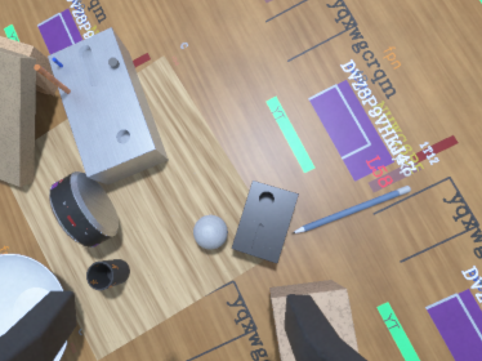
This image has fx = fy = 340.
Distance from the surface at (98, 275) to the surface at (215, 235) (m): 0.149
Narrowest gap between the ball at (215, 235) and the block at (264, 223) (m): 0.009
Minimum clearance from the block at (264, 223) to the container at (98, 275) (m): 0.131
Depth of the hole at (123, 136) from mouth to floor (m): 0.012
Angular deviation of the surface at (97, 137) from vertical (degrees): 90
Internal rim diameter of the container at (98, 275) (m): 0.028
